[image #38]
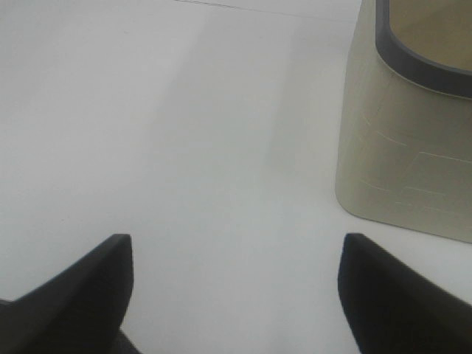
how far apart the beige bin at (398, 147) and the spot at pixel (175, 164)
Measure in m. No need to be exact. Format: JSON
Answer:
{"estimate_m": 0.25}
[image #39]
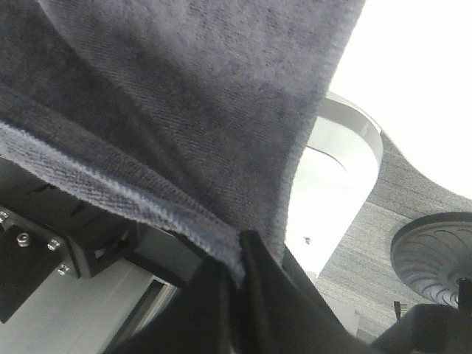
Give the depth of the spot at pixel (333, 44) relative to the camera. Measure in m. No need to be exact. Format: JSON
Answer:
{"estimate_m": 0.14}
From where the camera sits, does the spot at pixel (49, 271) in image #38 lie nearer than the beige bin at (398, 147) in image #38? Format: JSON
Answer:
{"estimate": false}
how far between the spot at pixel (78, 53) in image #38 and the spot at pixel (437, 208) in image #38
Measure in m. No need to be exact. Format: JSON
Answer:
{"estimate_m": 0.52}
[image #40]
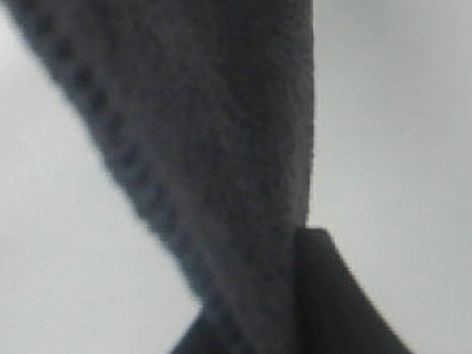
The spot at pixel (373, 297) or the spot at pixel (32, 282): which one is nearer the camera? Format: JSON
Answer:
{"estimate": "spot at pixel (373, 297)"}
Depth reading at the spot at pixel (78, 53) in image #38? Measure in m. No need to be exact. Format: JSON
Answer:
{"estimate_m": 0.56}
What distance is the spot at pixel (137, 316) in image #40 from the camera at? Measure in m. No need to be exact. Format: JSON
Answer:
{"estimate_m": 0.40}
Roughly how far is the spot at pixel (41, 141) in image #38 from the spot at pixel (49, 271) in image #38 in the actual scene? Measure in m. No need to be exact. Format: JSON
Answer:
{"estimate_m": 0.18}
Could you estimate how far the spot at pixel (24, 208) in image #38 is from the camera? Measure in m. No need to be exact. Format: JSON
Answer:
{"estimate_m": 0.40}
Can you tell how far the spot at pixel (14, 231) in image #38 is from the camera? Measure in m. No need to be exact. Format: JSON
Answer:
{"estimate_m": 0.38}
